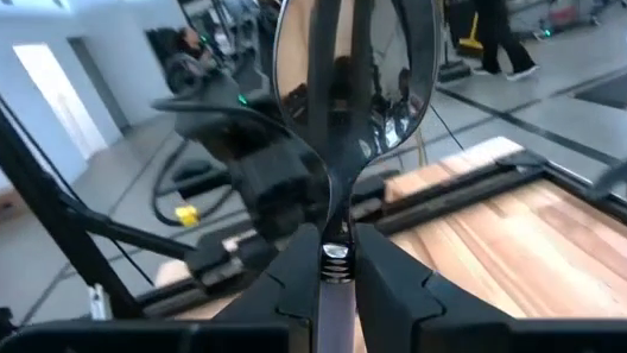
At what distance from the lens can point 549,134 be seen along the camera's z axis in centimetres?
246.3

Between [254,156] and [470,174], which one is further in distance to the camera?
[470,174]

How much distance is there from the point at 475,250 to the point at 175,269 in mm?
546

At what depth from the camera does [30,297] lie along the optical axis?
2667mm

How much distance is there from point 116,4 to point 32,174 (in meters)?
5.551

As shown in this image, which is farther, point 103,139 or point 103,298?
point 103,139

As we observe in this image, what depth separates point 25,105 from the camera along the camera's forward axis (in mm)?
4485

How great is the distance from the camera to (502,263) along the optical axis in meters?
0.509

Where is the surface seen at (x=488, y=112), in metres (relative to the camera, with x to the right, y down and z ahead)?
(1.393, -0.511, 3.079)

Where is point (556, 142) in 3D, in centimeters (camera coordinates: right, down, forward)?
(148.1, -21.1, 236.4)

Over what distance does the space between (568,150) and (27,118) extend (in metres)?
5.397

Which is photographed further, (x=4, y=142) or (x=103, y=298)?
(x=103, y=298)

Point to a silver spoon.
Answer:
(352, 63)

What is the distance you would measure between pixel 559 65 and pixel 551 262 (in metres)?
3.643

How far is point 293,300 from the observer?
64mm

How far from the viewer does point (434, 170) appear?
75.0 centimetres

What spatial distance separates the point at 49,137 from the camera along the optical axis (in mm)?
4750

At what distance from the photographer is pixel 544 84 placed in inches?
124.41
